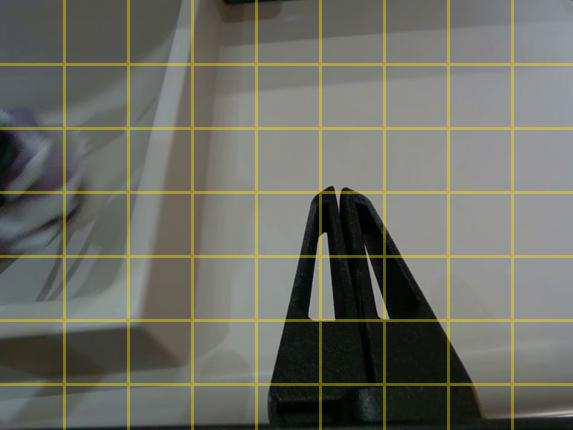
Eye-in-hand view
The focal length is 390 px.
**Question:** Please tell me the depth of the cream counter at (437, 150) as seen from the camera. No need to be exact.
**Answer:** approximately 11 inches

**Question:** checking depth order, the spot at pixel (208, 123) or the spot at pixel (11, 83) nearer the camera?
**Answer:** the spot at pixel (208, 123)

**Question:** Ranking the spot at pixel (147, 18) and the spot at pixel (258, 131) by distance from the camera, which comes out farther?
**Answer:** the spot at pixel (147, 18)

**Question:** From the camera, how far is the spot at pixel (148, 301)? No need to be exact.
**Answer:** approximately 7 inches

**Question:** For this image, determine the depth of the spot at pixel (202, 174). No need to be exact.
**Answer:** approximately 11 inches

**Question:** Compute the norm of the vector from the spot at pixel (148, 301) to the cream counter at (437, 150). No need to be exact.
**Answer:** approximately 9 inches

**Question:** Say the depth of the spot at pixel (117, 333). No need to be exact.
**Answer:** approximately 7 inches

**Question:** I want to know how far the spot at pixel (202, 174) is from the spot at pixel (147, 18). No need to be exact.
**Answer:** approximately 8 inches

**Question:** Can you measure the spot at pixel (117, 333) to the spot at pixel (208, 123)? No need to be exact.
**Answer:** approximately 8 inches

